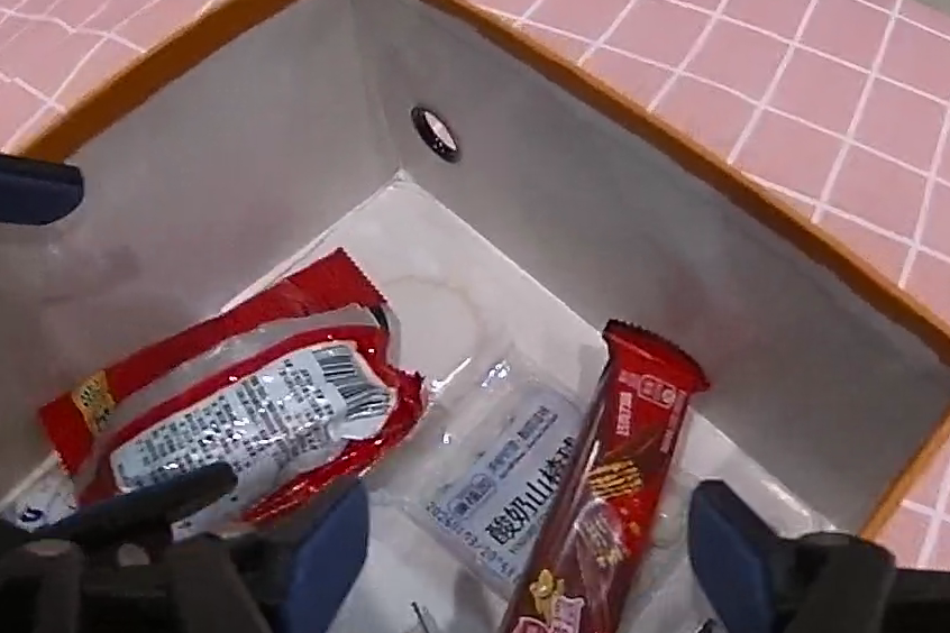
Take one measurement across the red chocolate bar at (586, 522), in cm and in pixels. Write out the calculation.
Real size: about 2.7 cm
Endpoints: (549, 509), (648, 546)
Size in the image = sqrt((648 - 549)^2 + (546 - 509)^2) = 106 px
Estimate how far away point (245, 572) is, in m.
0.092
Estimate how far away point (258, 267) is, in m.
0.288
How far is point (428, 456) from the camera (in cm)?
25.7
